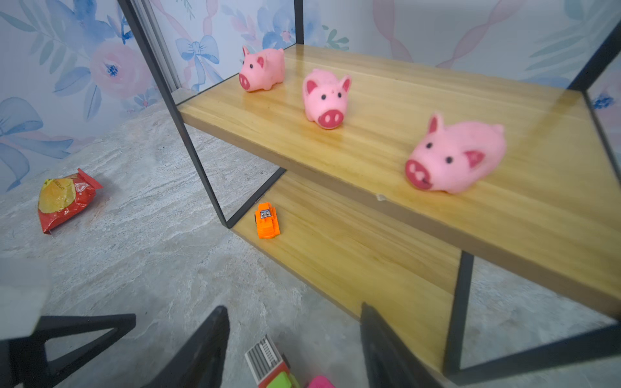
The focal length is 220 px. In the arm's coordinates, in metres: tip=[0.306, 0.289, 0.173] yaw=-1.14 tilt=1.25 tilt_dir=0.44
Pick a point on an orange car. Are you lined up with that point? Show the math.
Orange car: pixel (266, 220)
Where the gripper would land if lowered vertically: (299, 376)
Error right in the picture ≈ -0.039 m
Error up in the picture ≈ 0.148 m
Picture right, in the arm's axes = (cos(yaw), sin(yaw)) = (cos(-1.14), sin(-1.14)) = (0.418, -0.909)
Picture up, in the arm's axes = (-sin(yaw), cos(yaw)) = (0.909, 0.418)
Move = error right × picture right + error up × picture up = -0.039 × (0.418, -0.909) + 0.148 × (0.909, 0.418) = (0.118, 0.097) m
Target = tip + move = (0.306, 0.289) + (0.118, 0.097) = (0.424, 0.386) m
Length of the move = √(0.118² + 0.097²) = 0.153 m
Lined up (within 0.02 m)? 0.153 ≥ 0.02, so no
